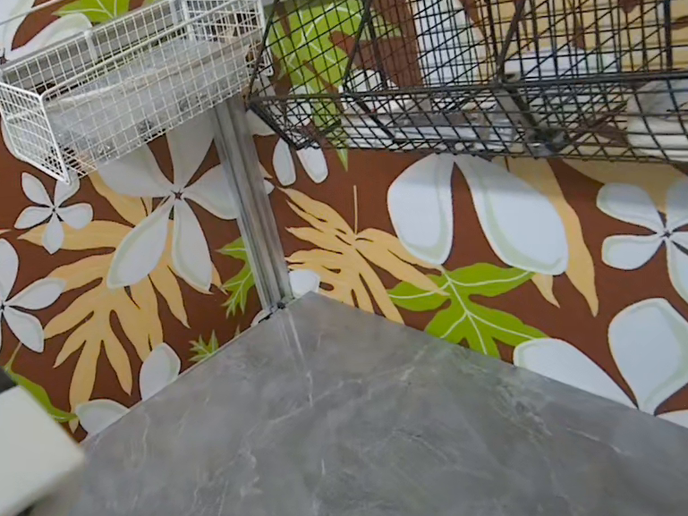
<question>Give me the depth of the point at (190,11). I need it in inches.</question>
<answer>Roughly 28.2 inches.</answer>
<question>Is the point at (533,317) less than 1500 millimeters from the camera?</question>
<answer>yes</answer>
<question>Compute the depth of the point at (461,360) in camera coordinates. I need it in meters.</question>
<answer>Close to 0.703 meters.</answer>
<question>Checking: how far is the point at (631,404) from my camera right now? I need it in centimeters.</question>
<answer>Around 61.8 centimeters.</answer>
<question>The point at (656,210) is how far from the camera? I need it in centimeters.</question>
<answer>The point at (656,210) sits about 52.9 centimeters away.</answer>
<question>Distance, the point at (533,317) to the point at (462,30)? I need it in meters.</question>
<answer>Best guess: 0.257 meters.</answer>
